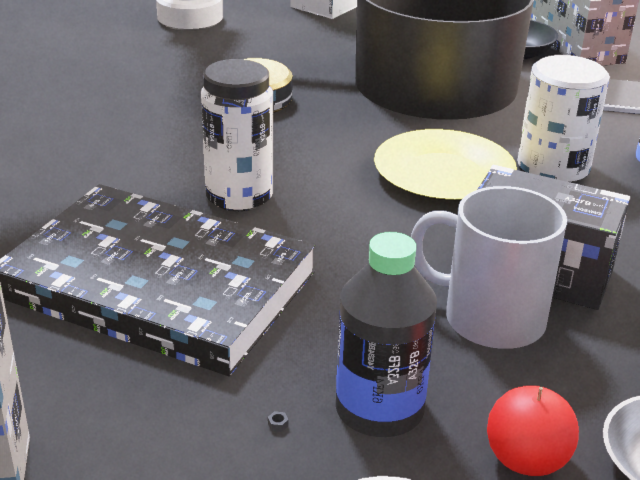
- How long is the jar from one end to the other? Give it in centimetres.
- 13.9 centimeters.
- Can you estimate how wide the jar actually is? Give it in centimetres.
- 6.2 centimeters.
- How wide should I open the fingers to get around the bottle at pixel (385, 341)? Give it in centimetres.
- 6.2 centimeters.
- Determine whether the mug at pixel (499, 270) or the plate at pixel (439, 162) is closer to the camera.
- The mug.
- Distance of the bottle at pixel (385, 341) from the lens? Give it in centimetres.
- 63.8 centimeters.
